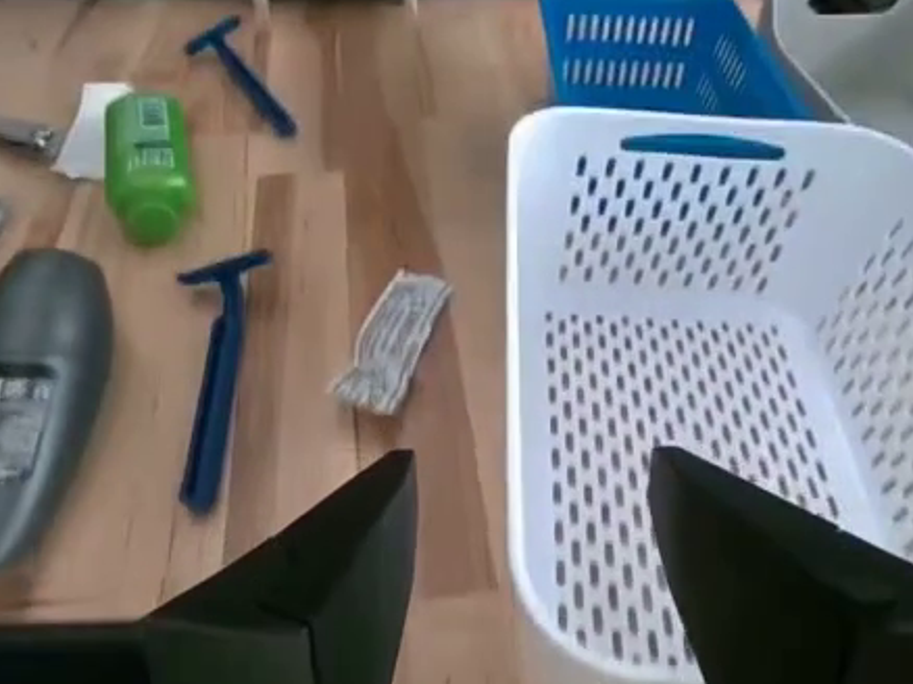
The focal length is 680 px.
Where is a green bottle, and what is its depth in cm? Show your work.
Position in the image: (149, 176)
Edge pixels: (107, 169), (190, 169)
Size in pixels = 190 - 107 = 83 px
Real size ~ 3.7 cm
Distance from the camera = focal length * real size / size in pixels = 680 * 3.7 / 83 = 30.3 cm
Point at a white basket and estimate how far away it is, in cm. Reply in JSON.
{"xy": [774, 322], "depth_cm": 29.8}
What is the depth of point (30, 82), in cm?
39.5
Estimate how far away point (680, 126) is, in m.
0.247
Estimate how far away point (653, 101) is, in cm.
41.5
